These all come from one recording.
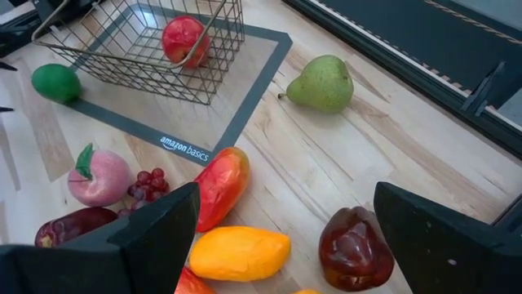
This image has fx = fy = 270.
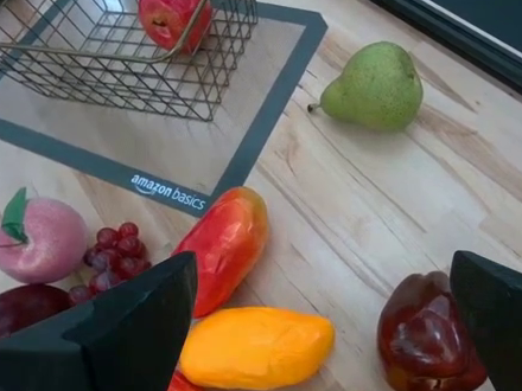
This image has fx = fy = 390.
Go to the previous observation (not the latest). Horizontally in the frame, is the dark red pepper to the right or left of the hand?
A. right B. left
B. left

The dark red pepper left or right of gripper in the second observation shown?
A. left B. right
B. right

